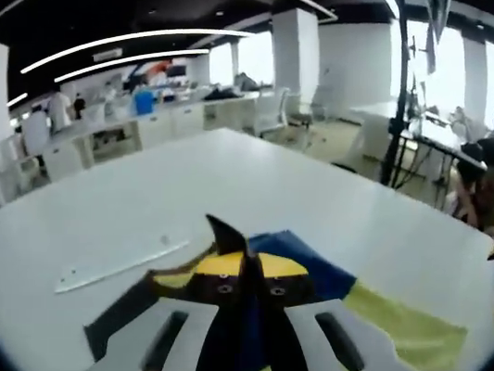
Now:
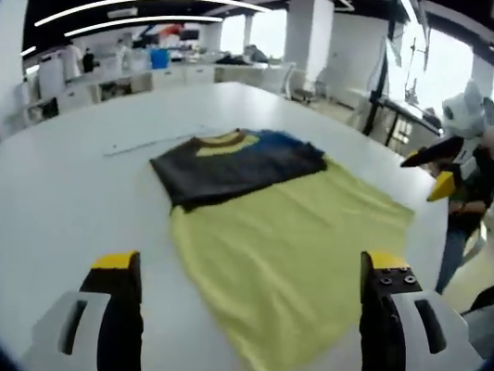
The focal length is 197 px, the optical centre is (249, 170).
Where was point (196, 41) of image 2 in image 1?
[184, 76]
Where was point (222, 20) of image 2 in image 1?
[209, 51]
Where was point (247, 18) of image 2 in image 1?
[233, 45]
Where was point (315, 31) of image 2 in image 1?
[303, 48]
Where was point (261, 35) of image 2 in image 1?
[249, 61]
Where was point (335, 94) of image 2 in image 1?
[335, 112]
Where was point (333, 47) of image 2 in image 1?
[323, 63]
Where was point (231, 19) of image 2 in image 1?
[217, 49]
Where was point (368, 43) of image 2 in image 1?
[359, 50]
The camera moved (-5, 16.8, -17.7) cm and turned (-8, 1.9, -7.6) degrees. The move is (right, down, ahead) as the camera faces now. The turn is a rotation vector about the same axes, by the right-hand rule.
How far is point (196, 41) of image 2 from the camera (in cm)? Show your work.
Same point in image 1: (184, 76)
Lens distortion: too large to triangulate
Depth ≈ 454.9 cm
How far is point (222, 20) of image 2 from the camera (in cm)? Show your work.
Same point in image 1: (209, 51)
Lens distortion: too large to triangulate
Depth ≈ 553.8 cm
